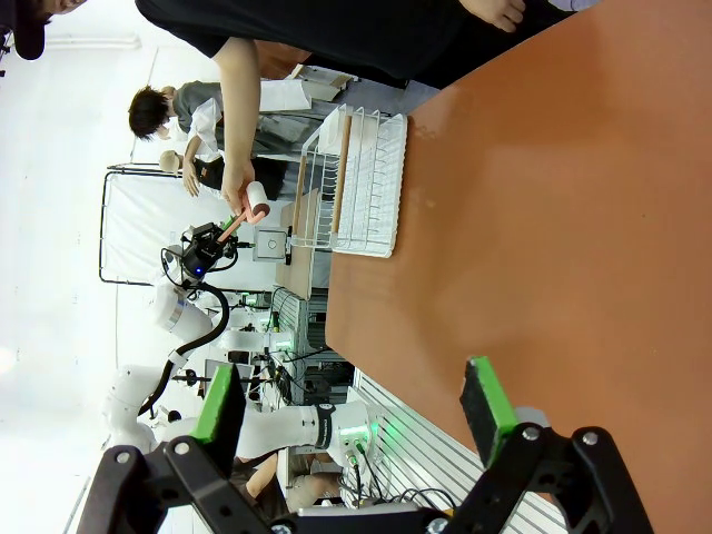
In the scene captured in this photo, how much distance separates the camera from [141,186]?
2880 mm

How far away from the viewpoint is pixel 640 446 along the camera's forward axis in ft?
0.972

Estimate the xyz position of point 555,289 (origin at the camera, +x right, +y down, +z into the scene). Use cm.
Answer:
(23.9, 1.8, 44.5)

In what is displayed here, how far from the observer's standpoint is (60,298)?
267.3 cm

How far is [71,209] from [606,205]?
3.517 metres

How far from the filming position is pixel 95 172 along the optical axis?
275.1cm

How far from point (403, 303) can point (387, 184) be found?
280mm

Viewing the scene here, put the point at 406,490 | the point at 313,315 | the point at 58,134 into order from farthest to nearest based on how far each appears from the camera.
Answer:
the point at 58,134
the point at 313,315
the point at 406,490

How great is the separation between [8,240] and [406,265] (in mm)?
3479

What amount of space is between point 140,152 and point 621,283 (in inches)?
133.78

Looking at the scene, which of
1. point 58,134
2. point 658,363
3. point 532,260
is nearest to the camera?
point 658,363

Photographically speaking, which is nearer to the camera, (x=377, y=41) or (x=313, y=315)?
(x=377, y=41)

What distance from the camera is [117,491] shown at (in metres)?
0.071

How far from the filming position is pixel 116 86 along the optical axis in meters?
2.771

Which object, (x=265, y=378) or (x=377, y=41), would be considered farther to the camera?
(x=265, y=378)

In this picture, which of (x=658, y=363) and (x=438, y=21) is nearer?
(x=658, y=363)

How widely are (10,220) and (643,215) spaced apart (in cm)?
389.9

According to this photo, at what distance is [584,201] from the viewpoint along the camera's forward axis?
408mm

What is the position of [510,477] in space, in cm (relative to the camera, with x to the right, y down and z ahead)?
(3.5, 4.6, 7.8)

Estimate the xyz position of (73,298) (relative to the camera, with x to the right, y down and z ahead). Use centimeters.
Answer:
(-230.6, 19.4, 271.6)

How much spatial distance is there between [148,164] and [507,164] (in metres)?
3.126

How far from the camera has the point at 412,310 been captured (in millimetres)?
802

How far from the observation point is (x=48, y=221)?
8.589 ft
